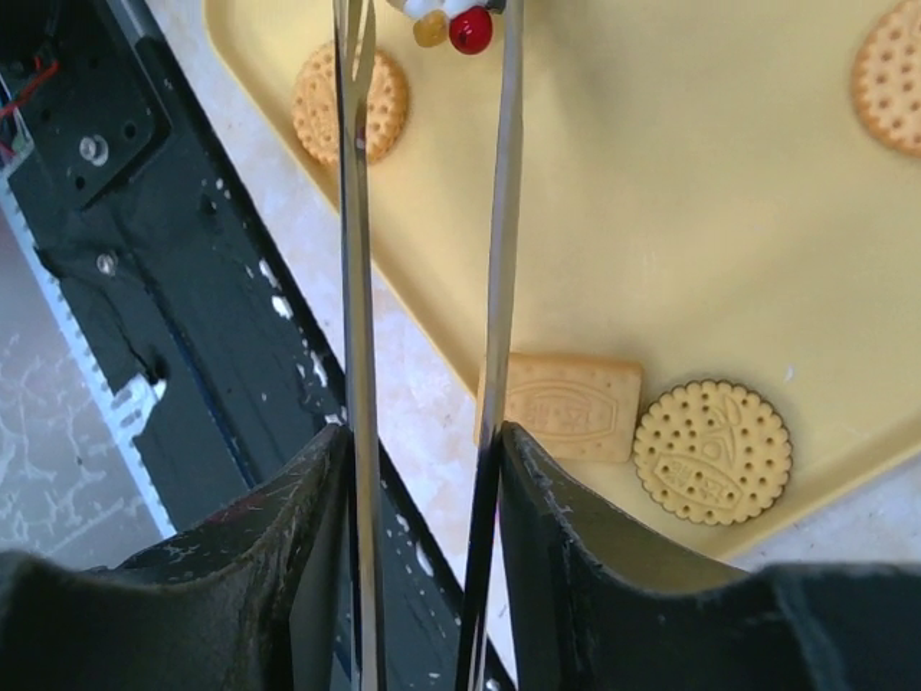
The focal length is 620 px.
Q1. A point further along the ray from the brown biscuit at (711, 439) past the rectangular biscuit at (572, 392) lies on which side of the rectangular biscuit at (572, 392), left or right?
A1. Left.

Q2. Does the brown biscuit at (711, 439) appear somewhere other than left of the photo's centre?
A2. Yes.

